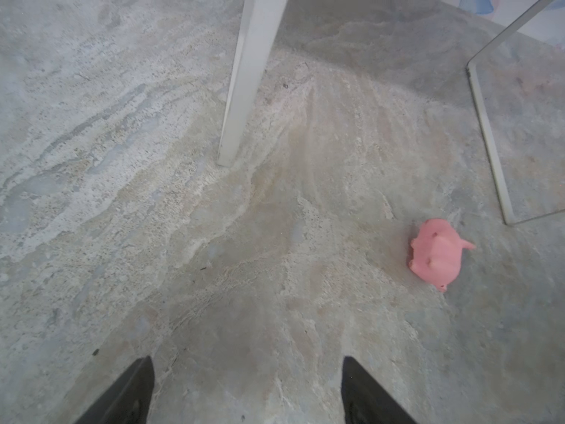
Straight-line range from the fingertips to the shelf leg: 12.0 cm.
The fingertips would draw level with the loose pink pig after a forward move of 8.9 cm.
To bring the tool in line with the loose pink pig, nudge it right.
